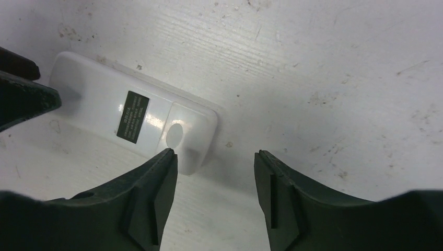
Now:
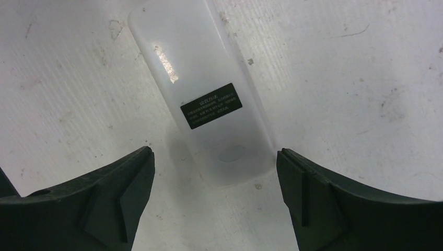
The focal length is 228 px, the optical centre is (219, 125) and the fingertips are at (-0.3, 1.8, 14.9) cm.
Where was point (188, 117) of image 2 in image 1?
[127, 137]
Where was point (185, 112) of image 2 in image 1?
[122, 136]
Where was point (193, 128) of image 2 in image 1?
[135, 142]
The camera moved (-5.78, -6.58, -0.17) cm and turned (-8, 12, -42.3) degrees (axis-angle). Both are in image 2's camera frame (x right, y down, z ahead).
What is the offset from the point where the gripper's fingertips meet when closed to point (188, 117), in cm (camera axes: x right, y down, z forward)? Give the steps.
Match in image 1: (127, 137)
Lens distortion: small
With the camera's turn undone = (127, 137) rotated by (8, -12, 42.3) degrees = (98, 15)
Parallax in y = 15 - 117 = -102 px
Pixels from centre = 15 - 125 = -110 px
Depth = (focal length × move down - pixels from centre × move ahead) / parallax = (228 × (-6.58) - (-110) × (-0.17)) / (-102) = (-1500.24 - 18.7) / (-102) = -1518.94 / (-102) = 14.9 cm
Right of the camera = (x - centre x) × depth / focal length = (188 - 219) × 14.9 / 228 = -2.0 cm
Down from the camera = (y - centre y) × depth / focal length = (117 - 125) × 14.9 / 228 = -0.5 cm
Offset = (right, down, depth) - fingertips = (-2.0, -0.5, 14.9) - (-0.3, 1.8, 14.9) = (-1.7, -2.3, 0.0) cm
Between the fingers? no
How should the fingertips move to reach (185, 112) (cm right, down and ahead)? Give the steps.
Match in image 1: (122, 136)
Lens distortion: small
With the camera's turn undone = (122, 136) rotated by (8, -12, 42.3) degrees = (94, 10)
Parallax in y = 10 - 112 = -102 px
Pixels from centre = 10 - 125 = -115 px
Depth = (focal length × move down - pixels from centre × move ahead) / parallax = (228 × (-6.58) - (-115) × (-0.17)) / (-102) = (-1500.24 - 19.55) / (-102) = -1519.79 / (-102) = 14.9 cm
Right of the camera = (x - centre x) × depth / focal length = (185 - 219) × 14.9 / 228 = -2.2 cm
Down from the camera = (y - centre y) × depth / focal length = (112 - 125) × 14.9 / 228 = -0.8 cm
Offset = (right, down, depth) - fingertips = (-2.2, -0.8, 14.9) - (-0.3, 1.8, 14.9) = (-1.9, -2.6, 0.0) cm
Between the fingers? no
